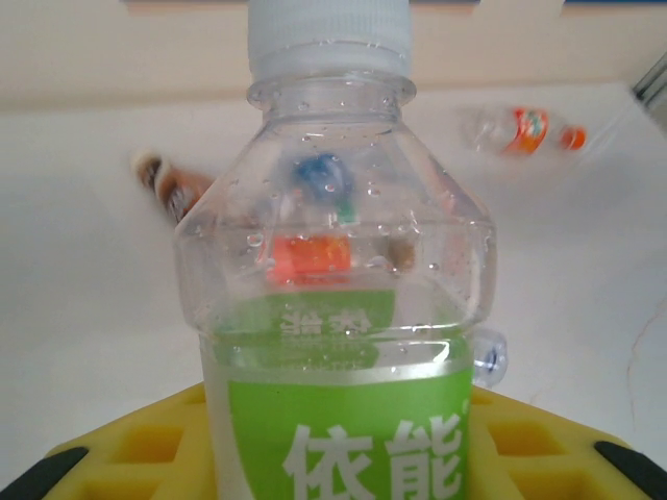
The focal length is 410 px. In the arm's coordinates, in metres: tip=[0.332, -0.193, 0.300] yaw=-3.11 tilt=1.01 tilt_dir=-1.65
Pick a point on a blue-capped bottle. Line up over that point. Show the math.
Blue-capped bottle: pixel (355, 388)
Where the gripper would land: (340, 401)
Offset right in the picture ≈ -0.005 m, ignoring height (the point only appears right of the landing spot because of the viewpoint)
Offset up in the picture ≈ -0.007 m, ignoring height (the point only appears above the landing spot because of the viewpoint)
Picture right, in the arm's axes = (cos(yaw), sin(yaw)) = (cos(-3.11), sin(-3.11)) = (-1.000, -0.032)
Picture up, in the arm's axes = (-sin(yaw), cos(yaw)) = (0.032, -1.000)
Move = offset right × picture right + offset up × picture up = -0.005 × (-1.000, -0.032) + (-0.007) × (0.032, -1.000) = (0.005, 0.007) m
Target = tip + move = (0.332, -0.193) + (0.005, 0.007) = (0.337, -0.186) m
Distance to move = √(0.005² + 0.007²) = 0.009 m
Lined up to begin with (within 0.02 m)? 0.009 < 0.02, so yes
